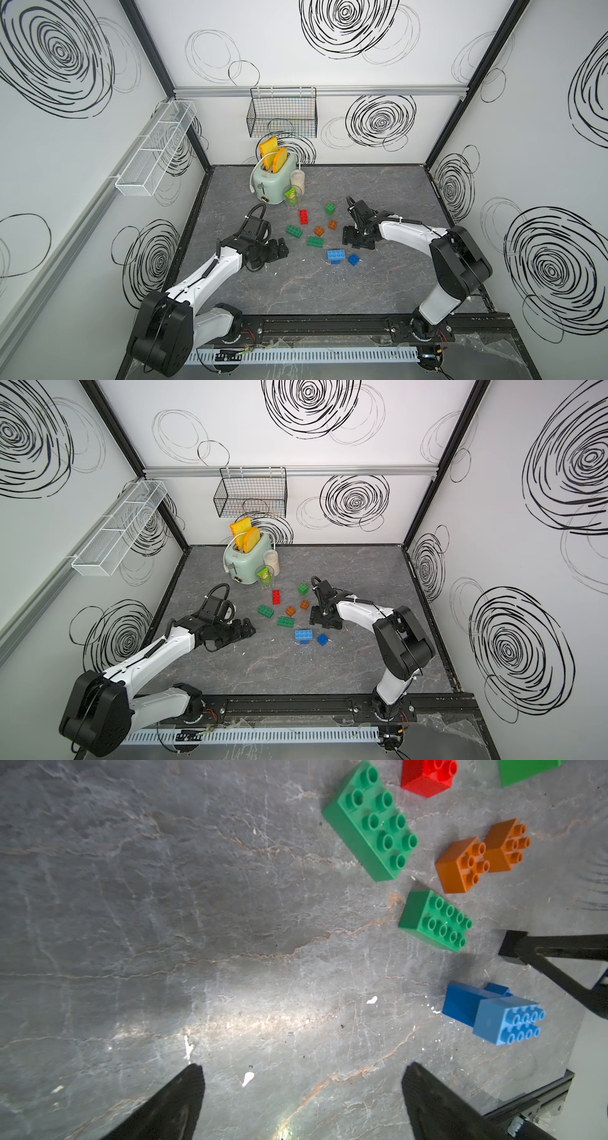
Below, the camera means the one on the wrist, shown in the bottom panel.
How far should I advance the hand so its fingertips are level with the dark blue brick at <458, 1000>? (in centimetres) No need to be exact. Looks like 11 cm.
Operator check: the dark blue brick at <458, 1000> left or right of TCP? The answer is right.
